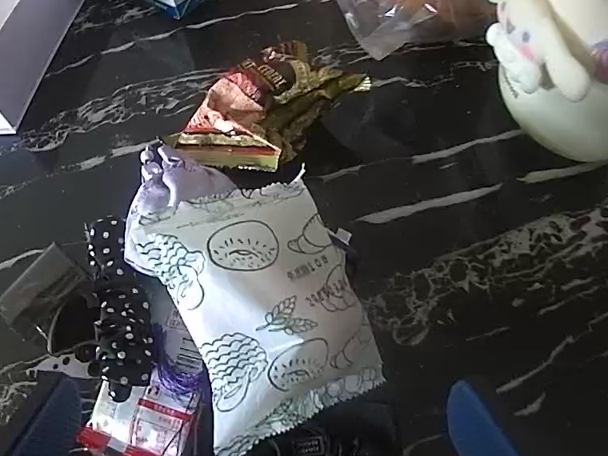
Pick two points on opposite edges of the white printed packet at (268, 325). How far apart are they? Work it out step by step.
True size ≈ 9.3 cm
Opposite edges: (218, 194), (305, 420)
Apparent size = √((305 − 218)² + (420 − 194)²) = 242 px
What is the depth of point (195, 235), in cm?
17.0
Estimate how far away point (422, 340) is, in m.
0.220
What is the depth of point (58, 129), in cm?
30.6
